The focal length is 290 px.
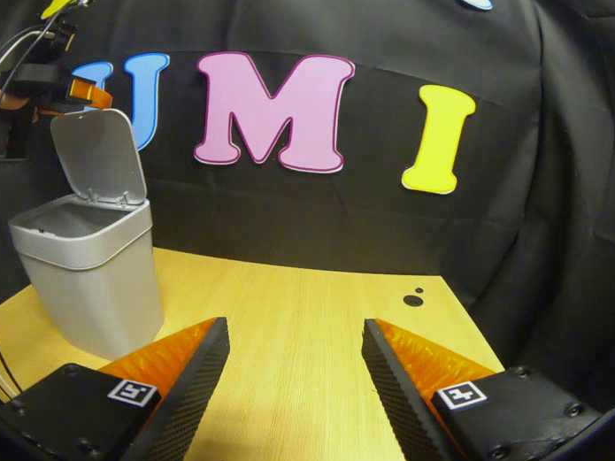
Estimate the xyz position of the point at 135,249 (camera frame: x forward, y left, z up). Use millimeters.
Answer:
(379, 265, -37)

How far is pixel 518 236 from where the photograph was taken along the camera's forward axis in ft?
2.425

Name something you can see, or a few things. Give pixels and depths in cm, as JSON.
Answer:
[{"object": "yellow wooden desk", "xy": [293, 311], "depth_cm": 62.7}, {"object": "pale grey plastic hinged lid", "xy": [100, 156], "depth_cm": 34.7}]

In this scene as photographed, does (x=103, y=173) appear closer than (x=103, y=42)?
Yes

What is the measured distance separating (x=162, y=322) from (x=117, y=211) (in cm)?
28.0

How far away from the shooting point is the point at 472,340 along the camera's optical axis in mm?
552

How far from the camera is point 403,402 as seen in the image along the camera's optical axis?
80mm

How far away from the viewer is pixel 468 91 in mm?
559

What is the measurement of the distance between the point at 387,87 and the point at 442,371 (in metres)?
0.651

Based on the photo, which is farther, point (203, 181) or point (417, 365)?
point (203, 181)

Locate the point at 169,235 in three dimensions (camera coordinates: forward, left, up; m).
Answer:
(0.755, 0.402, -0.023)

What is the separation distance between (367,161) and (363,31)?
0.369 metres

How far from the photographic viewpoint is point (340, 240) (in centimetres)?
75.3

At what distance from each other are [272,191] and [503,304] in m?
0.876

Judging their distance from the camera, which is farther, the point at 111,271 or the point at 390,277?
the point at 390,277

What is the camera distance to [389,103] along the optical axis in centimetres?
57.2

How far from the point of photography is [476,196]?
2.279 feet

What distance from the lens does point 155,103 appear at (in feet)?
1.774
